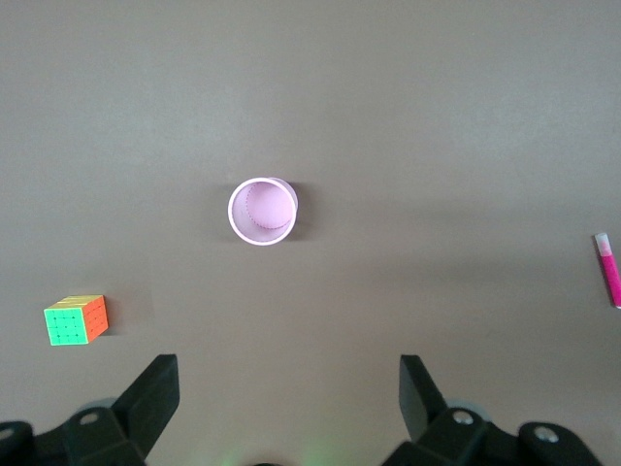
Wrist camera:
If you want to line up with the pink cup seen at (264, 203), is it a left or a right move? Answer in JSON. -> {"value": "left"}
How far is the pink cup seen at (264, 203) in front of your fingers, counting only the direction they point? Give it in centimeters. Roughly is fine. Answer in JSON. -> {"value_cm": 43}
